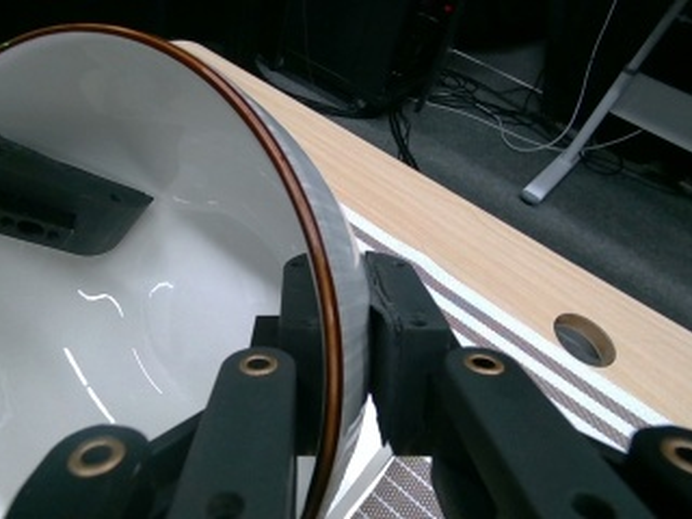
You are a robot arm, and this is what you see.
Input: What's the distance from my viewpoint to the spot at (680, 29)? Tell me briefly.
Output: The spot at (680, 29) sits 155.7 cm from the camera.
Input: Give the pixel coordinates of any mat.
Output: (496, 325)
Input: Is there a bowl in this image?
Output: Yes
